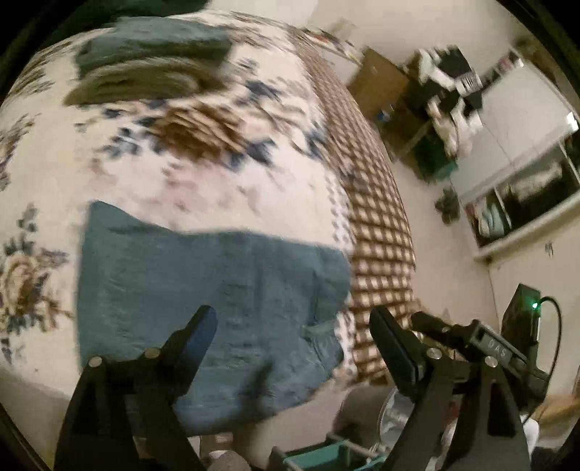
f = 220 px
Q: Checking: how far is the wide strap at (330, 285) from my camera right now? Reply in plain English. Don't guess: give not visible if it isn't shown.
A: not visible
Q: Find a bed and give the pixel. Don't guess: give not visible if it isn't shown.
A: (174, 188)
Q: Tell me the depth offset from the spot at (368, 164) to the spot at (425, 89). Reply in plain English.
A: The depth of the spot at (425, 89) exceeds that of the spot at (368, 164) by 0.643 m.
